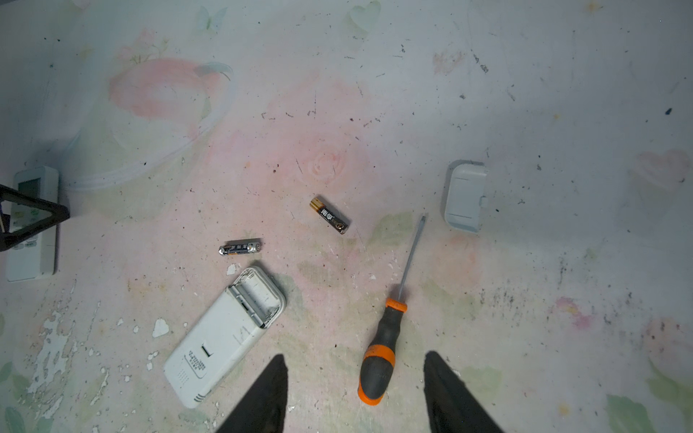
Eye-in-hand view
Would lifting the silver-ended battery @ (236, 247) straight up in the picture leave it on the left side of the image? yes
Scanning the image from left to right, would you reach the silver-ended battery @ (236, 247) after or before the gripper? before
